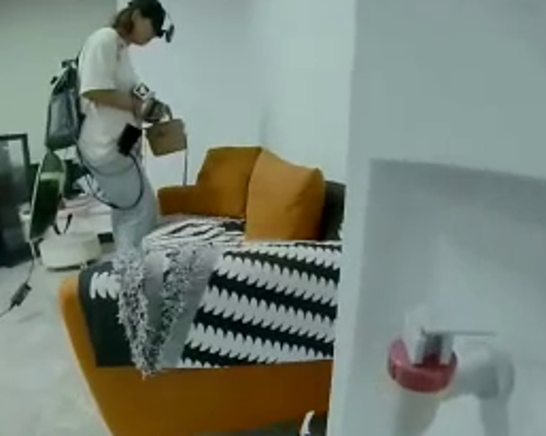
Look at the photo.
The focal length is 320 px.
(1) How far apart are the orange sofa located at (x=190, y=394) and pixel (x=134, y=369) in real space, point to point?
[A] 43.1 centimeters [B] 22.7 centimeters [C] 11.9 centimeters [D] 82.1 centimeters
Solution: C
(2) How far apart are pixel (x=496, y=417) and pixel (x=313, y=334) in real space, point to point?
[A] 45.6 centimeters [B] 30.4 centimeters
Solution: A
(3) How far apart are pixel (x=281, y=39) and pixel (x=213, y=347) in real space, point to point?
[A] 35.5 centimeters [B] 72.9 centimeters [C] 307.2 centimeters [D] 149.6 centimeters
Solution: D
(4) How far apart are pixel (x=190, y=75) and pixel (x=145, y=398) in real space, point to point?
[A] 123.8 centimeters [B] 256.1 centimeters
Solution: B
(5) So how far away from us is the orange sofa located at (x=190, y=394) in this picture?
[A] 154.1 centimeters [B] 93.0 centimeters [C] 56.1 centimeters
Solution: C
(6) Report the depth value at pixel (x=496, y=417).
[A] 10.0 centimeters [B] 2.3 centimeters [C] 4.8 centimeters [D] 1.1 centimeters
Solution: A
